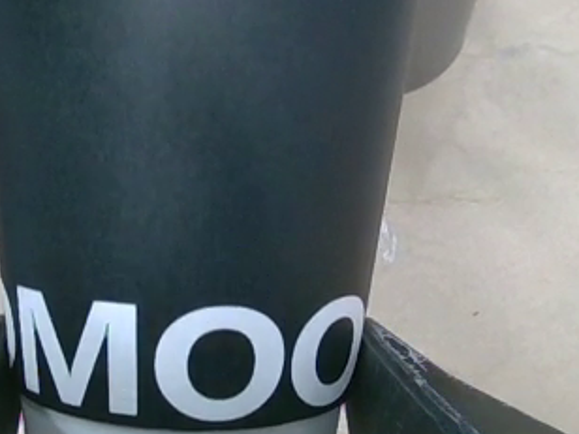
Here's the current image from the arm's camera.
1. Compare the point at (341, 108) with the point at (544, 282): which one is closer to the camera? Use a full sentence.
Between the point at (341, 108) and the point at (544, 282), the lens is nearest to the point at (341, 108).
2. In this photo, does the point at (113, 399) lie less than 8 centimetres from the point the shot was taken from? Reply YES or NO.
NO
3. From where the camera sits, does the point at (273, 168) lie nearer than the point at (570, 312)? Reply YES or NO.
YES
